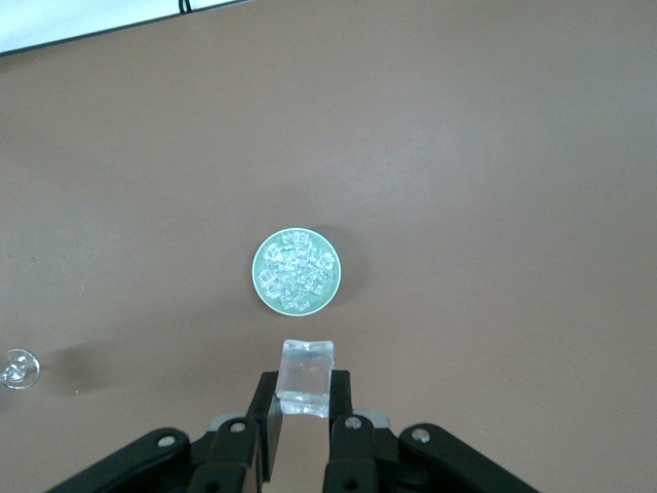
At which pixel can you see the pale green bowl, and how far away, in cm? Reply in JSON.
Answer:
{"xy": [257, 269], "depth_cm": 60.9}

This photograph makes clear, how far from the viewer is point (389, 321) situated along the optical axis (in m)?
0.66

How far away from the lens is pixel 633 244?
645 mm

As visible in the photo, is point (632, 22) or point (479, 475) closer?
point (479, 475)

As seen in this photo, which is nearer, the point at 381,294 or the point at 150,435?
the point at 150,435

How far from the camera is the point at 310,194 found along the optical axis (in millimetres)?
645

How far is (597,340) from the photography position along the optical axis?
65.7 cm

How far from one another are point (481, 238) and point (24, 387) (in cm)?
80.9

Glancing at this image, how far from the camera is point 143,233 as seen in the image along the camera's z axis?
65.1 cm

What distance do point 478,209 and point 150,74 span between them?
0.57 metres

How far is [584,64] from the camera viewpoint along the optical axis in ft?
2.05

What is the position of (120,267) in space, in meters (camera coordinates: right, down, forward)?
(-0.349, 0.032, 0.655)

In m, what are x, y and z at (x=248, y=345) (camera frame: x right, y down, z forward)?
(-0.137, 0.163, 0.662)

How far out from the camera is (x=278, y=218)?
0.65m

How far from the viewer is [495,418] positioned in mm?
667

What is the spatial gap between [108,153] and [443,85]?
0.55m

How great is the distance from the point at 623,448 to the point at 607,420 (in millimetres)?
56
